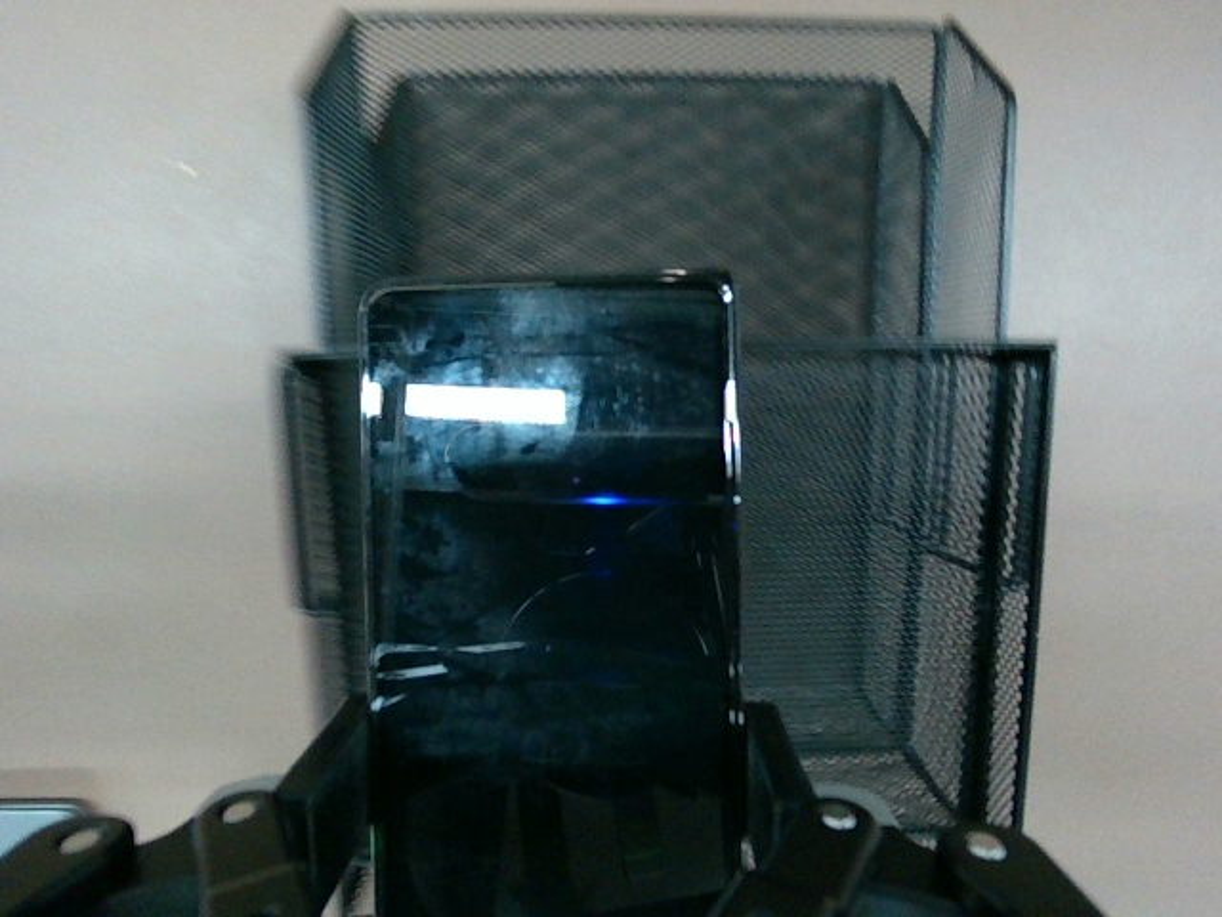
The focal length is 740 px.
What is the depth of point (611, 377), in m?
0.14
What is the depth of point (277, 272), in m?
0.37
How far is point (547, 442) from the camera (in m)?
0.14
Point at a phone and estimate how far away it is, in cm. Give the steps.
Location: (554, 419)
Edges: (369, 601), (737, 591)
Size in pixels = sqrt((737 - 369)**2 + (601 - 591)**2) = 368 px
True size ~ 7.0 cm
Distance = focal length * true size / size in pixels = 740 * 7.0 / 368 = 14.1 cm
